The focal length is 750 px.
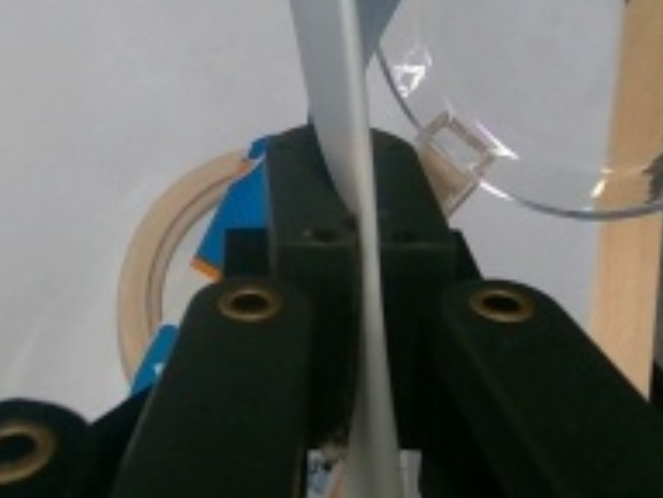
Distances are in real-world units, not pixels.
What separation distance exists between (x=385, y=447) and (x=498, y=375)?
0.073ft

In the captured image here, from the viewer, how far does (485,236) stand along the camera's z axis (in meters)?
0.294

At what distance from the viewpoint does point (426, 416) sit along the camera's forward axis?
0.085 m

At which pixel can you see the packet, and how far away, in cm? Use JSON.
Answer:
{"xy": [353, 140], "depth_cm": 9.5}

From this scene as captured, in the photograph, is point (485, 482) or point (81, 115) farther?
point (81, 115)

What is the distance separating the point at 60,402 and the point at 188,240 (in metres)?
0.099

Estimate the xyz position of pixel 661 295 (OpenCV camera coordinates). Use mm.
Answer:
(448, 62, 1055)

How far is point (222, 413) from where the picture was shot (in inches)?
2.46

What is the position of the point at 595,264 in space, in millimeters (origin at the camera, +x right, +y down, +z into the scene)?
(105, 6, 307)

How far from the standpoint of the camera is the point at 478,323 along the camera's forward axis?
76mm

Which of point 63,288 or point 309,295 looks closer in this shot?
point 309,295

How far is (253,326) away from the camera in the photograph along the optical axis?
0.074 meters

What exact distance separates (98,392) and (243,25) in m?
0.157

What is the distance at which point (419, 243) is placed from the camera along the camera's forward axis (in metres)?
0.087

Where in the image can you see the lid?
(606, 8)

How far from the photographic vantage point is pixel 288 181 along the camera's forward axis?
0.101 metres

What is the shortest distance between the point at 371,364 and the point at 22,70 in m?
0.238

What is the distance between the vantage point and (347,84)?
9.6 centimetres

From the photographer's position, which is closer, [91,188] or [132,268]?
[132,268]
